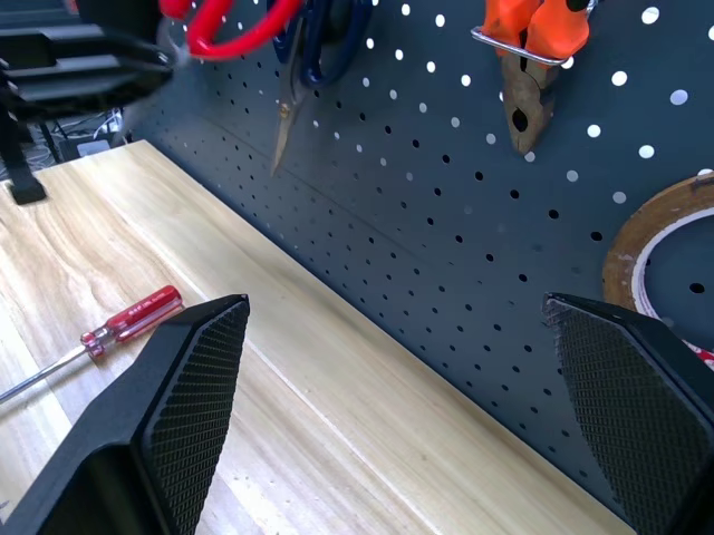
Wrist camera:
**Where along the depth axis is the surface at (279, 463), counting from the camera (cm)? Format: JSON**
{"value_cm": 31.4}

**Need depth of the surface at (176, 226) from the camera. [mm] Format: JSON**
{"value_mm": 499}

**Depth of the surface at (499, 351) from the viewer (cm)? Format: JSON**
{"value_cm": 34.0}

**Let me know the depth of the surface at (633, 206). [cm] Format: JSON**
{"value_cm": 21.3}

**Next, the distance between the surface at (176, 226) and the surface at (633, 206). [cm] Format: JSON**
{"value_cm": 44.1}

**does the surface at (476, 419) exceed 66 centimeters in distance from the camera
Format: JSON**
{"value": false}

